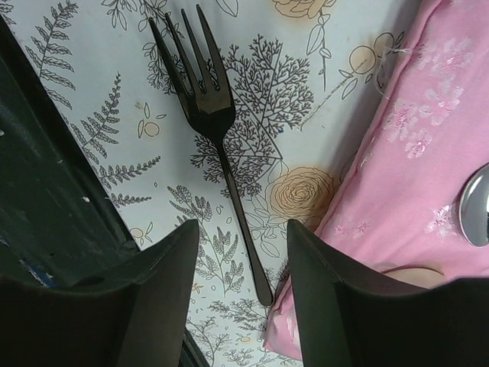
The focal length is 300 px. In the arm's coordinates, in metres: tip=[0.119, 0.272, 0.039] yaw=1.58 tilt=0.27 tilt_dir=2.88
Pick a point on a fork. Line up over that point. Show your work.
Fork: at (208, 105)
Going straight down, the gripper lands at: (239, 193)
Error right in the image: about -0.014 m
Error up in the image: about 0.053 m
Image right, in the arm's axes = (cos(yaw), sin(yaw)) = (cos(1.58), sin(1.58)) = (-0.009, 1.000)
Image up, in the arm's axes = (-sin(yaw), cos(yaw)) = (-1.000, -0.009)
Move = error right * image right + error up * image up = -0.014 * (-0.009, 1.000) + 0.053 * (-1.000, -0.009) = (-0.053, -0.014) m
Goal = tip + move = (0.119, 0.272) + (-0.053, -0.014) = (0.066, 0.258) m
Distance to move = sqrt((-0.053)^2 + (-0.014)^2) = 0.055 m
Lined up before the move (within 0.02 m)? 0.055 >= 0.02, so no
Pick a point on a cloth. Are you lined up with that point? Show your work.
Cloth: at (391, 214)
Going straight down, the gripper lands at: (239, 193)
Error right in the image: about 0.088 m
Error up in the image: about -0.011 m
Image right, in the arm's axes = (cos(yaw), sin(yaw)) = (cos(1.58), sin(1.58)) = (-0.009, 1.000)
Image up, in the arm's axes = (-sin(yaw), cos(yaw)) = (-1.000, -0.009)
Move = error right * image right + error up * image up = 0.088 * (-0.009, 1.000) + (-0.011) * (-1.000, -0.009) = (0.010, 0.088) m
Goal = tip + move = (0.119, 0.272) + (0.010, 0.088) = (0.129, 0.360) m
Distance to move = sqrt(0.010^2 + 0.088^2) = 0.089 m
Lined up (within 0.02 m)? 0.089 >= 0.02, so no
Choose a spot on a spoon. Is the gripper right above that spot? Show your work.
Spoon: at (474, 199)
Going straight down, the gripper lands at: (239, 193)
Error right in the image: about 0.135 m
Error up in the image: about -0.002 m
Image right, in the arm's axes = (cos(yaw), sin(yaw)) = (cos(1.58), sin(1.58)) = (-0.009, 1.000)
Image up, in the arm's axes = (-sin(yaw), cos(yaw)) = (-1.000, -0.009)
Move = error right * image right + error up * image up = 0.135 * (-0.009, 1.000) + (-0.002) * (-1.000, -0.009) = (0.001, 0.135) m
Goal = tip + move = (0.119, 0.272) + (0.001, 0.135) = (0.120, 0.407) m
Distance to move = sqrt(0.001^2 + 0.135^2) = 0.135 m
Lined up (within 0.02 m)? 0.135 >= 0.02, so no
